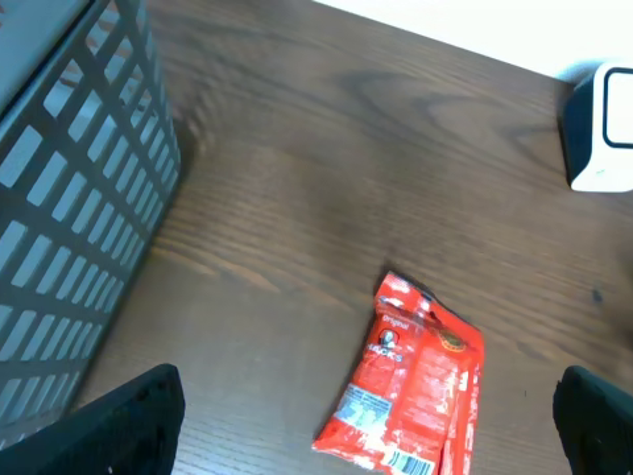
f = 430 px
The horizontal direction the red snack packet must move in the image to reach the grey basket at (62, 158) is left.
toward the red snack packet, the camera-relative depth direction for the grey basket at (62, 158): farther
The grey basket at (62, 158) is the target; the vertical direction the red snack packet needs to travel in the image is up.
